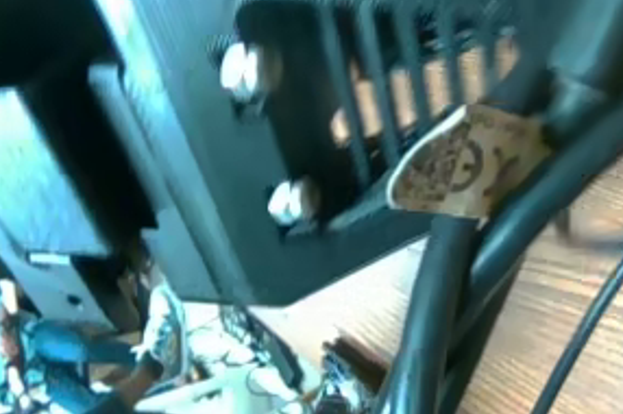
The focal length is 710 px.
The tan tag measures 1.6 centimeters across.
